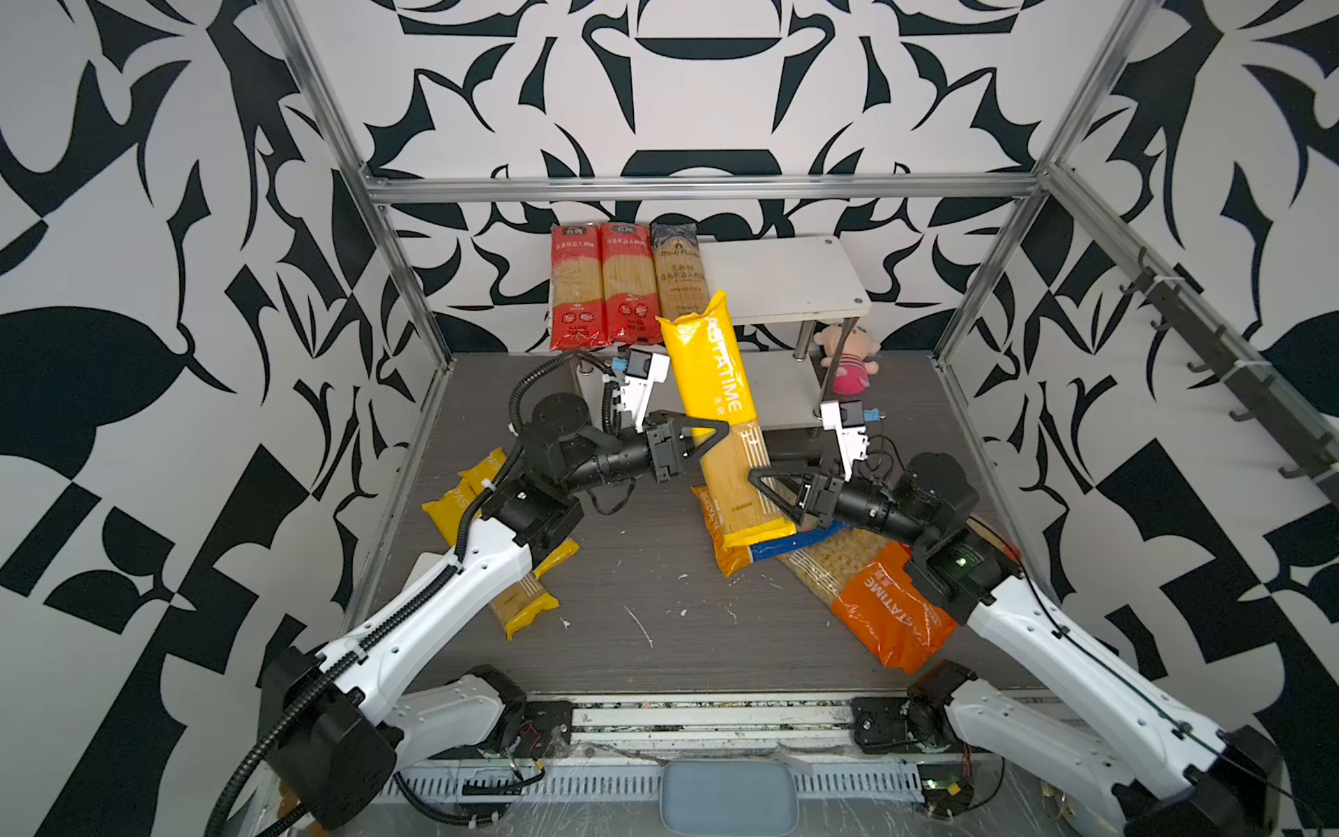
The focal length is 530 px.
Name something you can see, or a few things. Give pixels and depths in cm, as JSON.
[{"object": "pink plush pig toy", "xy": [858, 365], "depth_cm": 114.7}, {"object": "grey blue pad", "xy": [698, 794], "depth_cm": 68.0}]
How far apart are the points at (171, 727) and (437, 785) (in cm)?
31.3
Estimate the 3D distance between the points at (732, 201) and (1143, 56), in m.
0.629
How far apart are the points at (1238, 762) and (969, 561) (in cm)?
21.7
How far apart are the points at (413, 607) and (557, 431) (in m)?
0.193
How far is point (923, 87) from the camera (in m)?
0.850
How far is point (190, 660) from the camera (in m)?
0.613
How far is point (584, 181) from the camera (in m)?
0.961
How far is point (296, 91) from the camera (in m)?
0.809
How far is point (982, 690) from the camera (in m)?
0.638
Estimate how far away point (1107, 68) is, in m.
0.803
